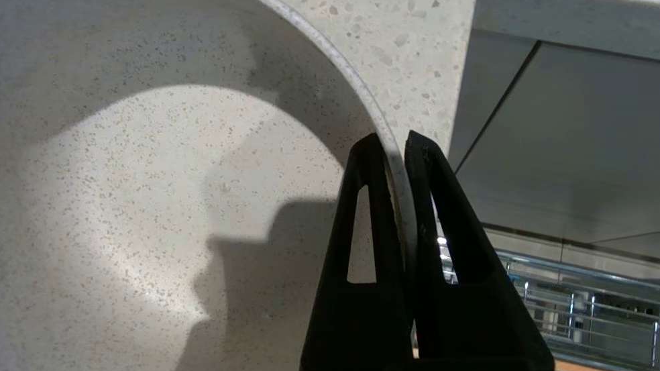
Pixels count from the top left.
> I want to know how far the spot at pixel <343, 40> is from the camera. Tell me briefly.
Looks like 16.5 centimetres.
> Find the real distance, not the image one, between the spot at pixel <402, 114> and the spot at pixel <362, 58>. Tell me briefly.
I'd say 2.7 centimetres.
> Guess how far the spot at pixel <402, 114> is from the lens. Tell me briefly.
About 15.6 centimetres.
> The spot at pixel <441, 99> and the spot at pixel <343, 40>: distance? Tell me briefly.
It's about 4.4 centimetres.
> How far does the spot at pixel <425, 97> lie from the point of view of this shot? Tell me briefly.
That's 15.5 centimetres.
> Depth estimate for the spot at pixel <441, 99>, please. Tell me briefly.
It's about 15.4 centimetres away.
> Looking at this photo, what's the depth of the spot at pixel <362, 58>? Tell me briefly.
It's 16.3 centimetres away.
